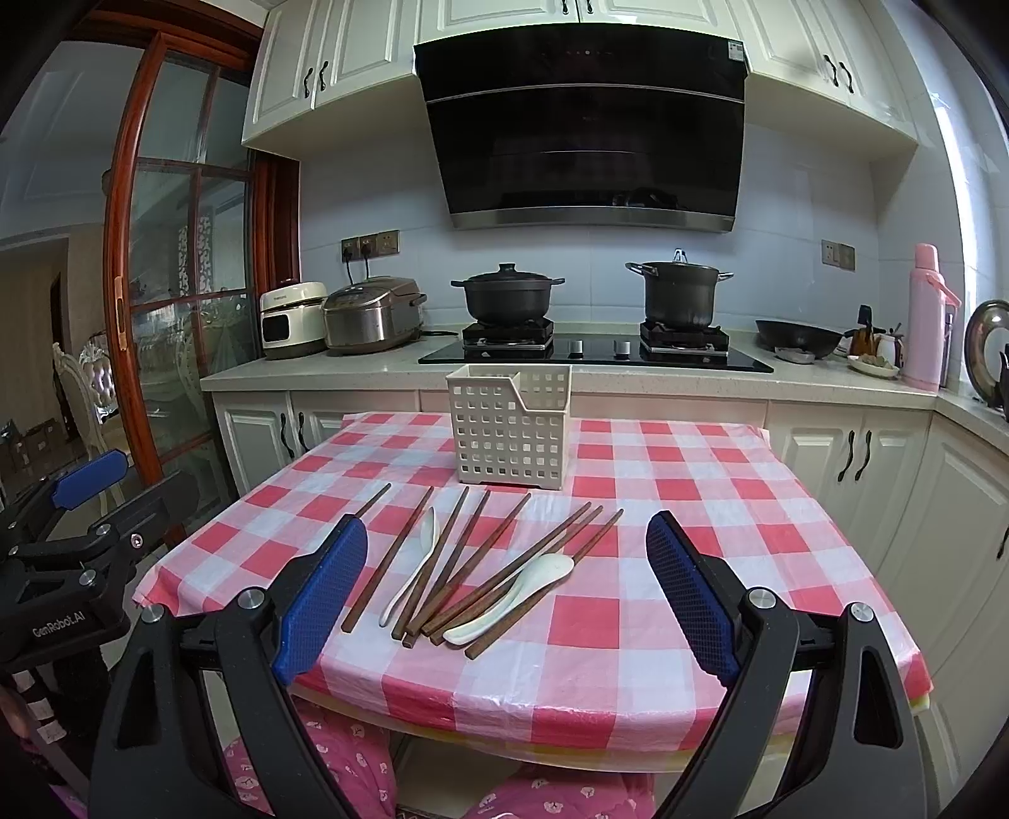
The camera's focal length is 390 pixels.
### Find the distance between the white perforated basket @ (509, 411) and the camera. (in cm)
I'd estimate 46.8 cm.

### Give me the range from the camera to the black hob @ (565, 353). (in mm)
The depth is 866 mm.

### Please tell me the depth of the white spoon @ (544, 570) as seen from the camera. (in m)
0.323 m.

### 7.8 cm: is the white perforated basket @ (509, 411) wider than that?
yes

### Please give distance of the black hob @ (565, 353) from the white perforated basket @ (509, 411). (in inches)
About 17.3 in apart.

